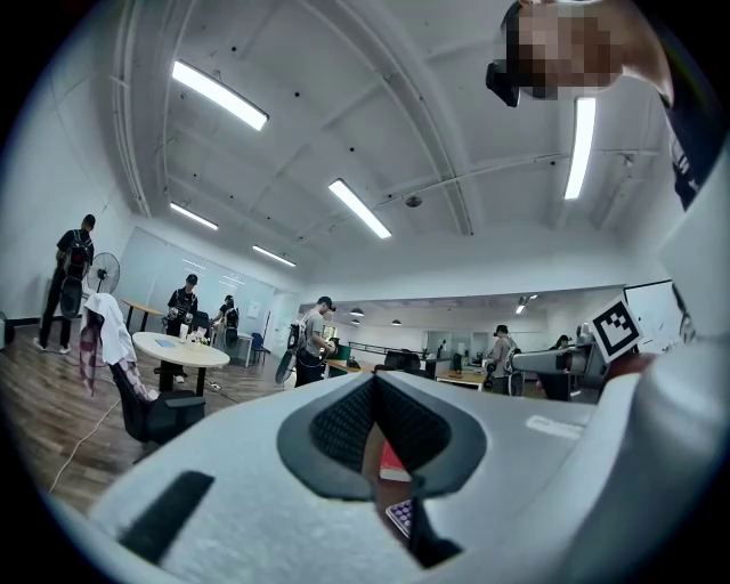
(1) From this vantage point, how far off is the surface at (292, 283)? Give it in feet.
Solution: Roughly 17.9 ft.
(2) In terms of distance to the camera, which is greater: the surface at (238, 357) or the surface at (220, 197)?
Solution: The surface at (238, 357).
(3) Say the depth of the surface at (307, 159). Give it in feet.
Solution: Roughly 7.6 ft.
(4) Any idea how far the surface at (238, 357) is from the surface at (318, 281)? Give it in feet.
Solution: Roughly 10.8 ft.
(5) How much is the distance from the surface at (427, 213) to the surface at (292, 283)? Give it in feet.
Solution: Roughly 15.0 ft.
